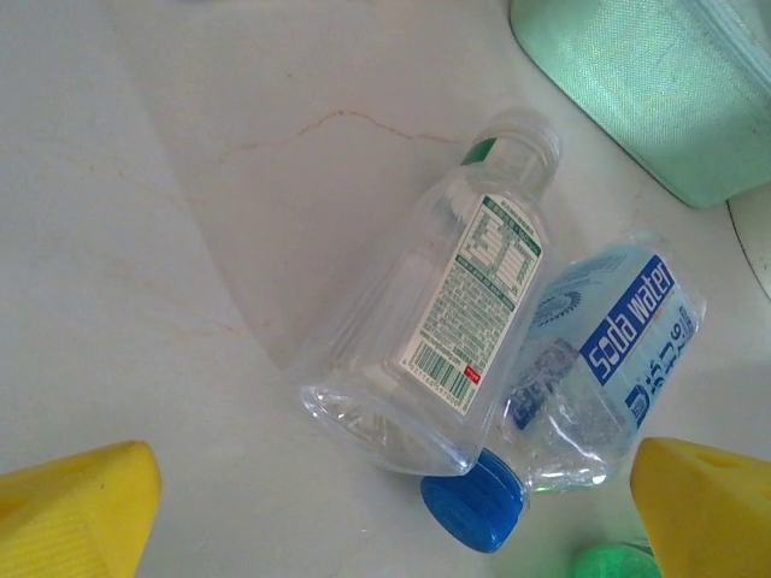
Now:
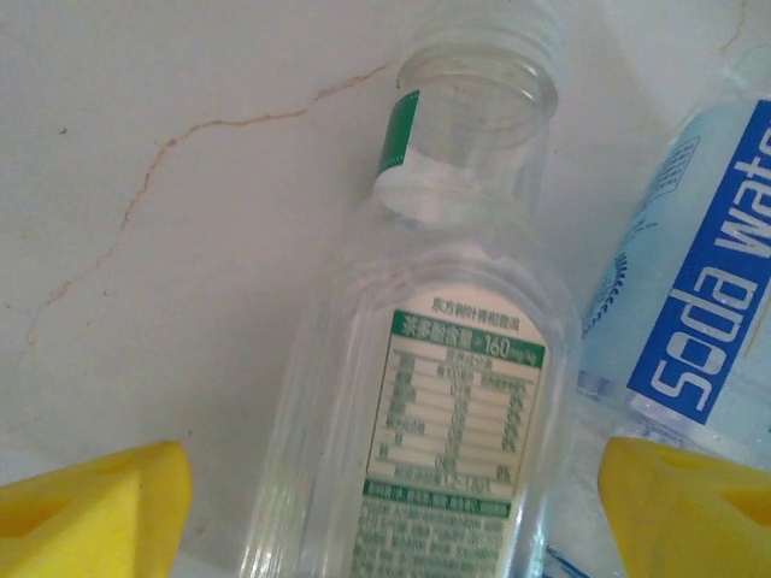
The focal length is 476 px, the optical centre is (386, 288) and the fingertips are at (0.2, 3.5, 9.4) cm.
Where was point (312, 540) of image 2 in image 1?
[428, 265]
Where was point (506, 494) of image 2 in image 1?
[514, 300]
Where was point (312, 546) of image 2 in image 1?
[427, 267]
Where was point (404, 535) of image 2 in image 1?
[468, 287]
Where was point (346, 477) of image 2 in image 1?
[449, 248]
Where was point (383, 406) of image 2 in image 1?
[472, 229]
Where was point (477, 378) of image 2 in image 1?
[513, 242]
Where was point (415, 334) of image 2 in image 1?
[491, 208]
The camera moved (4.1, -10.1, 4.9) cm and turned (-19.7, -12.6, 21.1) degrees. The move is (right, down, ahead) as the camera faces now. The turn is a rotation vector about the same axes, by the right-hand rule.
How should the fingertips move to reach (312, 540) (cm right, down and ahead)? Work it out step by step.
Match in image 1: (428, 265)
Lens distortion: small
With the camera's turn undone = (428, 265) rotated by (19.7, 12.6, -21.1) degrees = (499, 52)
Parallax in y = 52 - 540 = -488 px
Pixels from centre = 52 - 288 = -236 px
Depth = (focal length * move down - pixels from centre * move ahead) / parallax = (476 * (-10.1) - (-236) * 4.9) / (-488) = (-4807.6 - (-1156.4)) / (-488) = -3651.2 / (-488) = 7.5 cm
Right of the camera = (x - centre x) * depth / focal length = (312 - 386) * 7.5 / 476 = -1.2 cm
Down from the camera = (y - centre y) * depth / focal length = (540 - 288) * 7.5 / 476 = 4.0 cm
From the fingertips = (right, down, depth) - fingertips = (-1.2, 4.0, 7.5) - (0.2, 3.5, 9.4) = (-1.4, 0.5, -1.9) cm
Would closing now pinch that exact spot? yes
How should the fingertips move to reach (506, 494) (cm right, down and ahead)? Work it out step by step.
Match in image 1: (514, 300)
Lens distortion: small
With the camera's turn undone = (514, 300) rotated by (19.7, 12.6, -21.1) degrees = (610, 49)
Parallax in y = 49 - 494 = -445 px
Pixels from centre = 49 - 288 = -239 px
Depth = (focal length * move down - pixels from centre * move ahead) / parallax = (476 * (-10.1) - (-239) * 4.9) / (-445) = (-4807.6 - (-1171.1)) / (-445) = -3636.5 / (-445) = 8.2 cm
Right of the camera = (x - centre x) * depth / focal length = (506 - 386) * 8.2 / 476 = 2.1 cm
Down from the camera = (y - centre y) * depth / focal length = (494 - 288) * 8.2 / 476 = 3.5 cm
From the fingertips = (right, down, depth) - fingertips = (2.1, 3.5, 8.2) - (0.2, 3.5, 9.4) = (1.9, 0.0, -1.2) cm
Would closing now pinch that exact spot? yes
